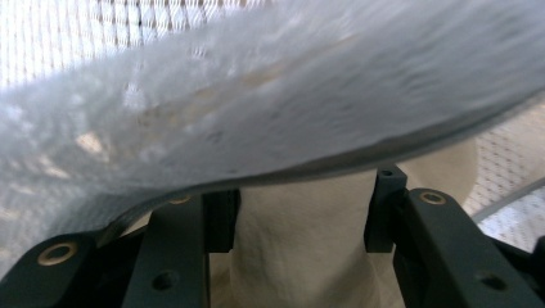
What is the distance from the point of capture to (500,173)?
0.185 meters

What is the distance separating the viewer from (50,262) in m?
0.053

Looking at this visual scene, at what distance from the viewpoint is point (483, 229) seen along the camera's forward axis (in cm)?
16.6

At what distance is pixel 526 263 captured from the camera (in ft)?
0.202

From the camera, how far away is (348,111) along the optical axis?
2.65 inches

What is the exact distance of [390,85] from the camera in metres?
0.067

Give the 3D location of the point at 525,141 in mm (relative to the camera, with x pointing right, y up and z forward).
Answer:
(182, 9, 199)

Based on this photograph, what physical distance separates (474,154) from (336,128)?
0.559 ft

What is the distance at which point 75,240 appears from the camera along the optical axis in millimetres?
59

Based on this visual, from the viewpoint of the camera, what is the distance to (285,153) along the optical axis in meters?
0.070

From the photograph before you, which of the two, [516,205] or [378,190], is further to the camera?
[516,205]

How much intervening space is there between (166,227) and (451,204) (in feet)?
0.228

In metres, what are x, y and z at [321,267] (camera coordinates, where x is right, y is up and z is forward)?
(0.013, -0.031, 0.075)

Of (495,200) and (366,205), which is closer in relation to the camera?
(366,205)

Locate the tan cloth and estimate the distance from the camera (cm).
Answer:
(302, 257), 7.5 cm

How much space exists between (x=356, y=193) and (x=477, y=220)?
14.1 cm

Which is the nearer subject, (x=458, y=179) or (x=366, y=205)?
(x=366, y=205)
